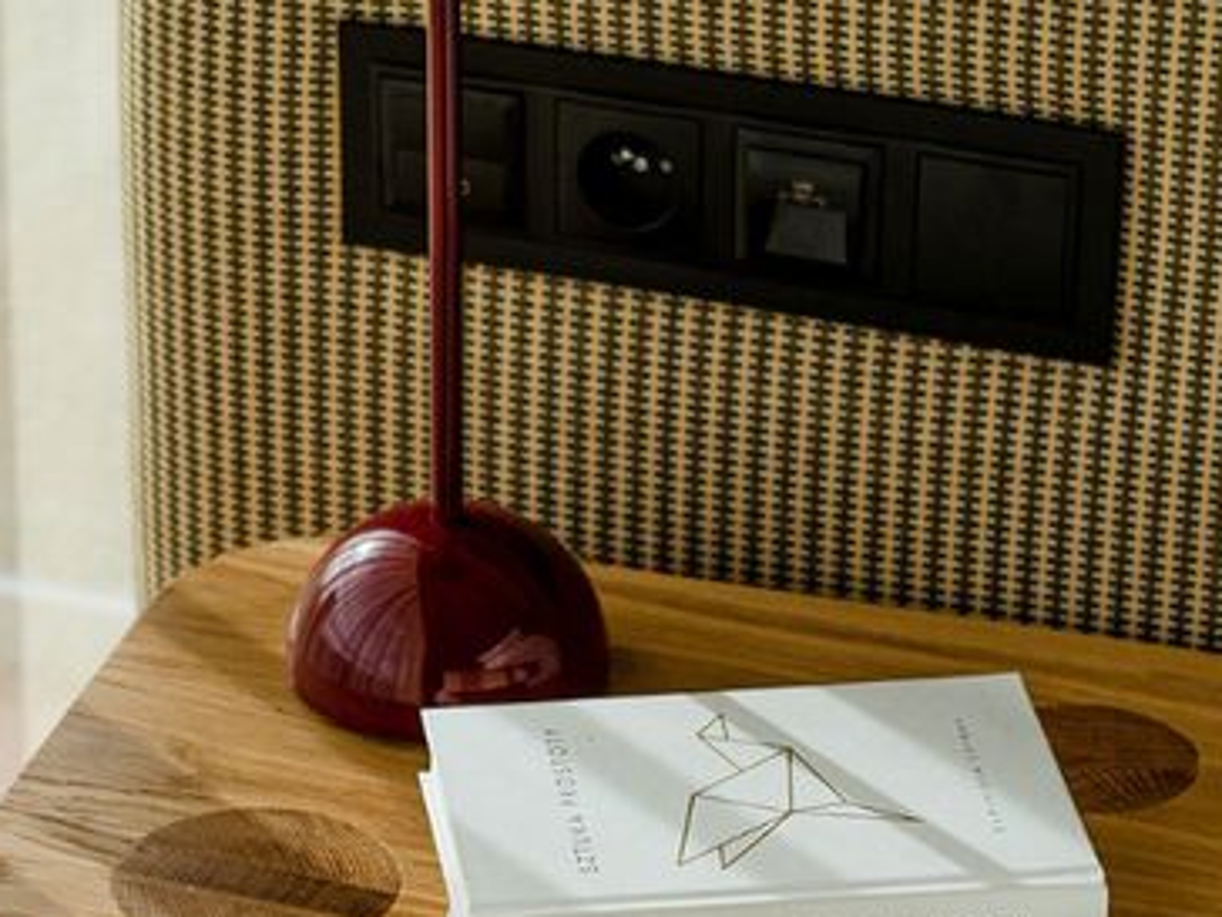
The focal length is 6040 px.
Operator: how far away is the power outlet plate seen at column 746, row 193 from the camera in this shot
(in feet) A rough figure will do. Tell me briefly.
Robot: 7 feet from the camera.
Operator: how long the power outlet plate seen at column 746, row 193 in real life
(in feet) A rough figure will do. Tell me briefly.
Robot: It's 1 foot long.
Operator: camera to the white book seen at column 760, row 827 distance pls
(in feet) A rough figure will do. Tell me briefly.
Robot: 7 feet.
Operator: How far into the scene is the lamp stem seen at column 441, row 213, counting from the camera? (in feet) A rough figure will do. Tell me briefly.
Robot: Close to 7 feet.
